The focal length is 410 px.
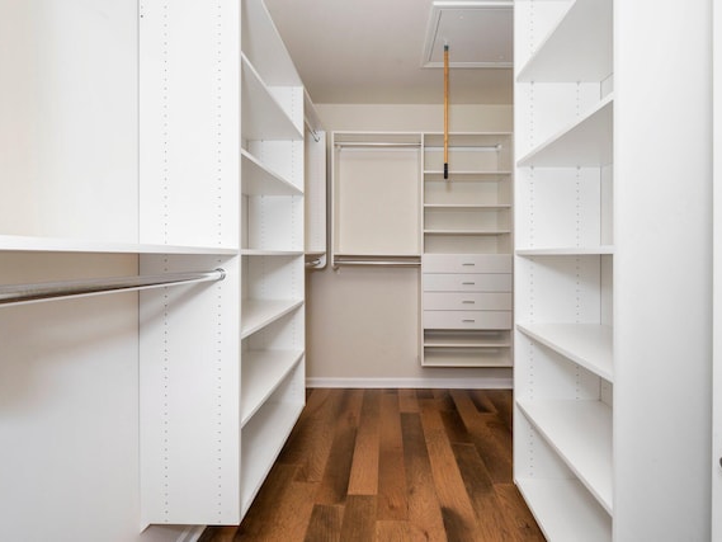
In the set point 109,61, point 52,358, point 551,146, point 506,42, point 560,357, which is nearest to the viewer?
point 52,358

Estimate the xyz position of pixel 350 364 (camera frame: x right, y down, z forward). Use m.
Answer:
(-0.08, 0.76, 3.31)

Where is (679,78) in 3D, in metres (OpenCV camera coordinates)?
(0.71, -0.43, 0.93)

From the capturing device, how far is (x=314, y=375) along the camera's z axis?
3301 millimetres

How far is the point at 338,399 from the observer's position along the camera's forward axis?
9.88 feet

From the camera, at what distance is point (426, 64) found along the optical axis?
260 centimetres

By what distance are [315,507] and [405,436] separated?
32.5 inches

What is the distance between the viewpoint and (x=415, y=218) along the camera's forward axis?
10.8 feet

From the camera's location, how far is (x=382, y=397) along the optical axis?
120 inches

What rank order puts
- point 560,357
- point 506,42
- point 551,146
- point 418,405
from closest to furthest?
1. point 551,146
2. point 560,357
3. point 506,42
4. point 418,405

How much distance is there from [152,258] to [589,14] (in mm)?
1470

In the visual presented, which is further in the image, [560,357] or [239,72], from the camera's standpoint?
[560,357]

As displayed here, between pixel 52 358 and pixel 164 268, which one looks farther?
pixel 164 268

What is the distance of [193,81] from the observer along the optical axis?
123cm

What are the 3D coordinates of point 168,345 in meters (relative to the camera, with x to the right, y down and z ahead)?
(-0.59, 0.23, 1.24)

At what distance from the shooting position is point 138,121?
1231 millimetres

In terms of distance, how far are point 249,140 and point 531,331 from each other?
71.1 inches

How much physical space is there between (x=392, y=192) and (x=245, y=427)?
209 centimetres

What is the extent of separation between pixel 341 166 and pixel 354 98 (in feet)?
1.72

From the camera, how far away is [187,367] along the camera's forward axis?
124 centimetres

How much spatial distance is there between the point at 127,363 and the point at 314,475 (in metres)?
1.10

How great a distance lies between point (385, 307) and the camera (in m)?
3.31

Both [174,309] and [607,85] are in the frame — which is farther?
[607,85]
